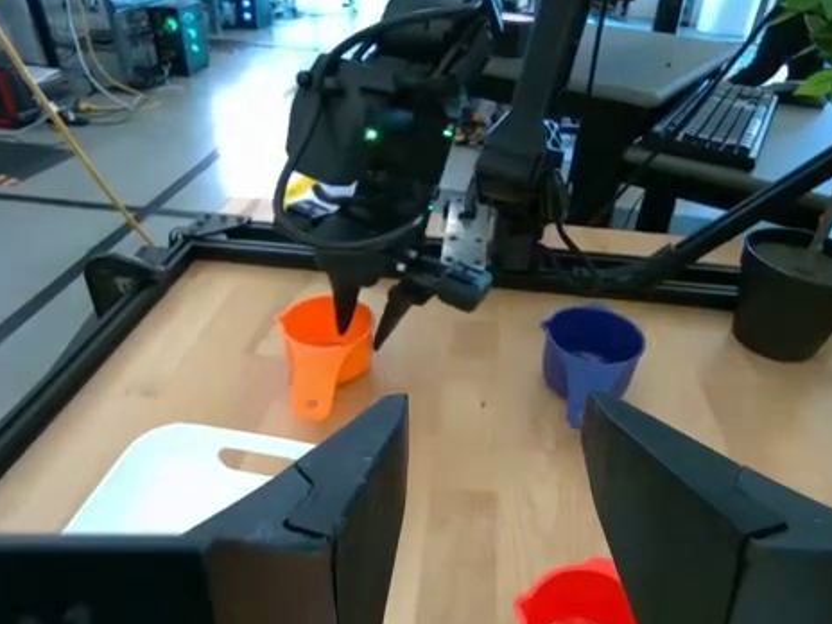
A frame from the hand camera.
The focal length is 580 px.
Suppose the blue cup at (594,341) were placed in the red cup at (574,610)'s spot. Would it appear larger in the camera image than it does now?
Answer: yes
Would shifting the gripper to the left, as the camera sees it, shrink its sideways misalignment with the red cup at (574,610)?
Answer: no
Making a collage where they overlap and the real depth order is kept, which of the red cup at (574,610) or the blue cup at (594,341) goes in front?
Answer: the red cup
